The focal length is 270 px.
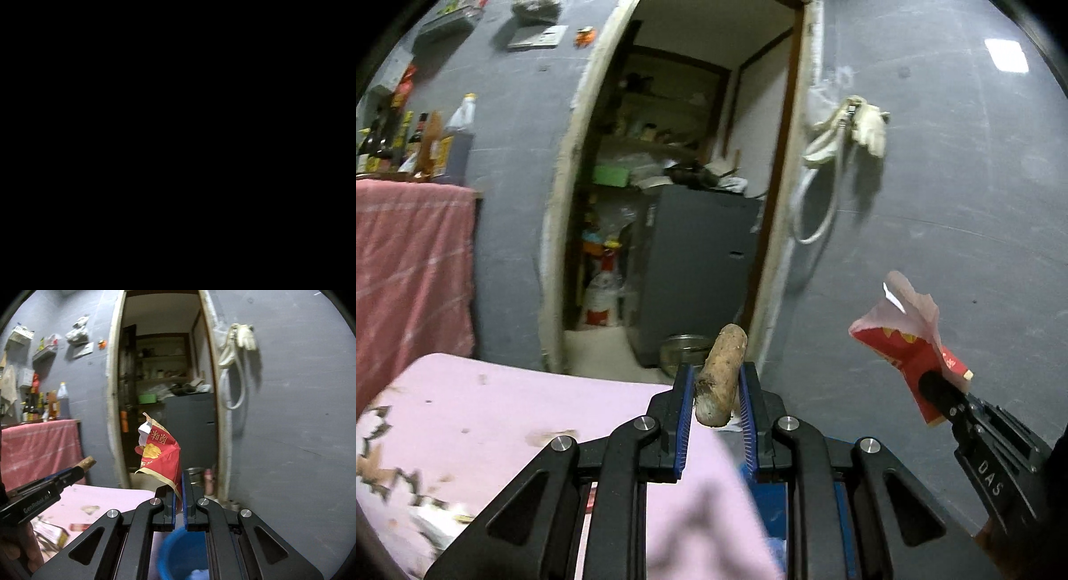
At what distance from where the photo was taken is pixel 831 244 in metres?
0.841

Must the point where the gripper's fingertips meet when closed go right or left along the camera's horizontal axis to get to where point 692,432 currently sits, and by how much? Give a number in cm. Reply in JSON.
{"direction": "left", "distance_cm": 2.4}

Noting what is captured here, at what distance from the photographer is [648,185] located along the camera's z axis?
1.643 metres

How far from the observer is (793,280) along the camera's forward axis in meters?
0.937

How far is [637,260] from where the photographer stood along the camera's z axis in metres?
1.308

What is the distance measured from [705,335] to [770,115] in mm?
1252

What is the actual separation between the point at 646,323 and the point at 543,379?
34.52 inches

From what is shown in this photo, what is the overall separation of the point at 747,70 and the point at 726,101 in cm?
32.3

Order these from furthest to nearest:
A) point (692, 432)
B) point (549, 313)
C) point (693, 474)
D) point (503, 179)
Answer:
point (549, 313), point (503, 179), point (692, 432), point (693, 474)

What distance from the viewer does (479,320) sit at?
0.576 m

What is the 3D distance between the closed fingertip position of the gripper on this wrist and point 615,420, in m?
0.211

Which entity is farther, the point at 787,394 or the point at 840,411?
the point at 787,394

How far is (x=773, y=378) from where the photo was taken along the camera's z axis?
1.050 m

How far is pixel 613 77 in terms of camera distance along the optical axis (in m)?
1.123

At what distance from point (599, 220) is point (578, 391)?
5.443 feet

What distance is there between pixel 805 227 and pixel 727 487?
33.28 inches

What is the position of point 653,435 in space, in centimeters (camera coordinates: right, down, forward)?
(-1.8, 4.0, 7.3)

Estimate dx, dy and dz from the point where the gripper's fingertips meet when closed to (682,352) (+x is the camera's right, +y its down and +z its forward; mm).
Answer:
(-122, 166, 918)

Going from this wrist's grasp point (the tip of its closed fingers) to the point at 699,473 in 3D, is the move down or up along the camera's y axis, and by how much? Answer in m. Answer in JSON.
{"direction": "down", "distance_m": 0.133}

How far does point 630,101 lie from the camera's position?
1563mm

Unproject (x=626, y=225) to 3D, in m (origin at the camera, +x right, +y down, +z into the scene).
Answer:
(-0.536, -0.459, 1.584)

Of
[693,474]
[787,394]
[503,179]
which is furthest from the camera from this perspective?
[787,394]

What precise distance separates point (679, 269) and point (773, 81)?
1270 mm

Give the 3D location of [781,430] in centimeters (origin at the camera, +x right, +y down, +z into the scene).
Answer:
(2.0, 3.8, 7.3)

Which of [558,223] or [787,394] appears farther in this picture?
[787,394]

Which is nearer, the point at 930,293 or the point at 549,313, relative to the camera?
the point at 930,293

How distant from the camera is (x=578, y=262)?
4.674 ft
